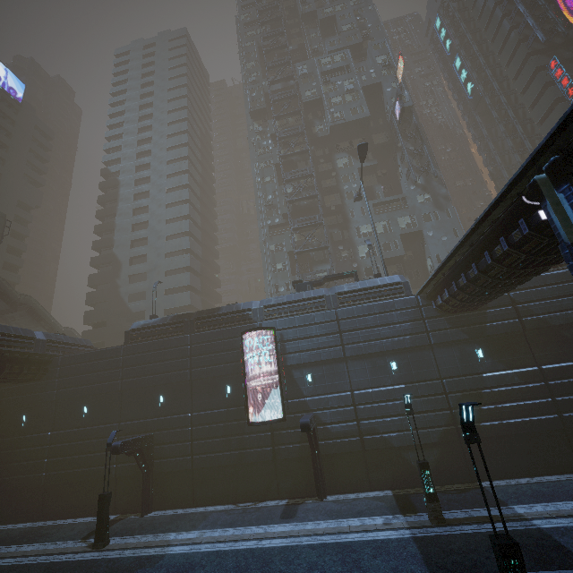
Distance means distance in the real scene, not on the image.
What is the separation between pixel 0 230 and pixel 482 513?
162 ft

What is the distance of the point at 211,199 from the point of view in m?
57.4

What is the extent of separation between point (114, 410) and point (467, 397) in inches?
1019

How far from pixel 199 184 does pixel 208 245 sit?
11558 millimetres

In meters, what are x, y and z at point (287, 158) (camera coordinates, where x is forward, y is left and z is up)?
(43.44, -0.20, 19.34)

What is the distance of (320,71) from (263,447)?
53.1 metres

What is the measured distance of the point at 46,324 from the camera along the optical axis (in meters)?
38.3

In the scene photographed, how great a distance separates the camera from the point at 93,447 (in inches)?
862

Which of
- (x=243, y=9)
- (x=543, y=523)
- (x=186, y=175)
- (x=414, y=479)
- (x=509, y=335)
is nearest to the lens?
(x=543, y=523)

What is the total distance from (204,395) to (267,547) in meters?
10.9

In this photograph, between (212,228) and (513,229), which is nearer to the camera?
(513,229)

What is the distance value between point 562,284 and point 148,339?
104 feet

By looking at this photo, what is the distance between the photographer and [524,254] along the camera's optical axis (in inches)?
433

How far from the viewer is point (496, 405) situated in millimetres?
18219

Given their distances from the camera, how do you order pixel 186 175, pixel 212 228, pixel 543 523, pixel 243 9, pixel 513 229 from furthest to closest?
1. pixel 243 9
2. pixel 212 228
3. pixel 186 175
4. pixel 543 523
5. pixel 513 229

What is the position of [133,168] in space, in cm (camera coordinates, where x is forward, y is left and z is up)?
(5062, 2697, 2080)

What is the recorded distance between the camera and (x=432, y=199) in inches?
1526

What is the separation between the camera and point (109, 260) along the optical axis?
4519 cm

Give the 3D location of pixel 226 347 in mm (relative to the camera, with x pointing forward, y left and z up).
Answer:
(22516, 4749, -4820)

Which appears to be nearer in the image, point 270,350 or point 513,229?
point 513,229

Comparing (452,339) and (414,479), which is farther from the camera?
(452,339)

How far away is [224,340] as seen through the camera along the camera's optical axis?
2277 cm

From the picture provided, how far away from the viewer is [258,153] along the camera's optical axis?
46875 millimetres
